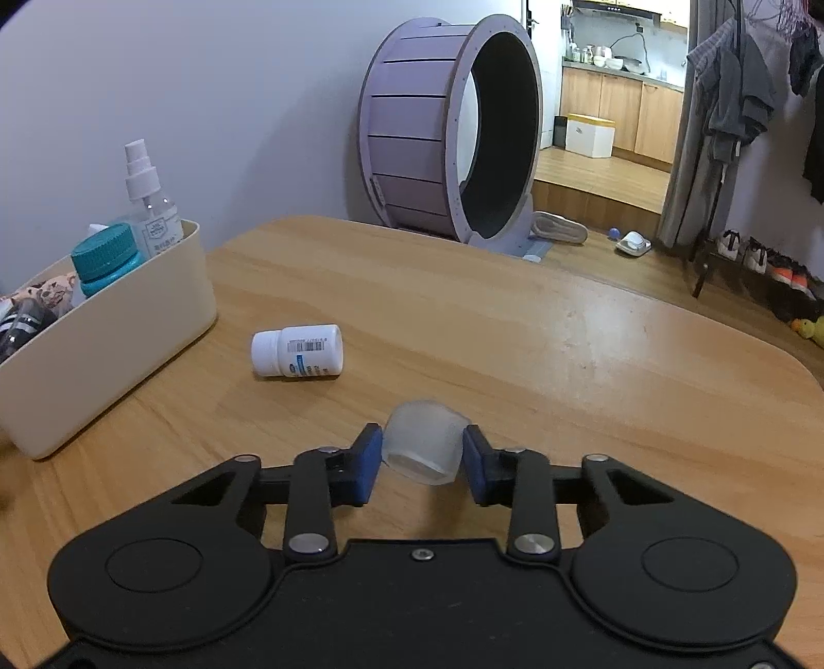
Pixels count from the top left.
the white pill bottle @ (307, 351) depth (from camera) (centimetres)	19.4
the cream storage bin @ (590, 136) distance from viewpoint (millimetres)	2403
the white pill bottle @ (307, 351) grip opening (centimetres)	2.7
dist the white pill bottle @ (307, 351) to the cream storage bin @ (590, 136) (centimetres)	301.9
